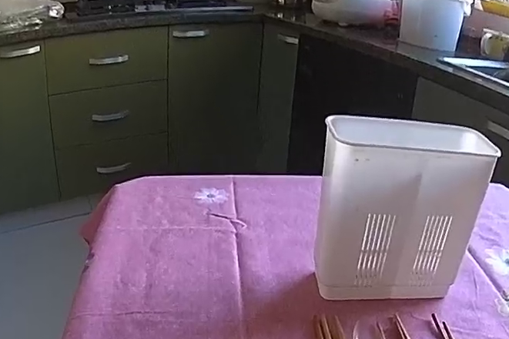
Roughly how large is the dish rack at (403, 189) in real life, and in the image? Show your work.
Real size ≈ 16.3 cm
Edge pixels: (399, 297), (414, 122)
Apparent size = √((414 - 399)² + (297 - 122)²) = 176 px
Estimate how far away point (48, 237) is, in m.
1.694
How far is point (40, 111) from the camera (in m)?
1.526
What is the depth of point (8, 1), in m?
1.349
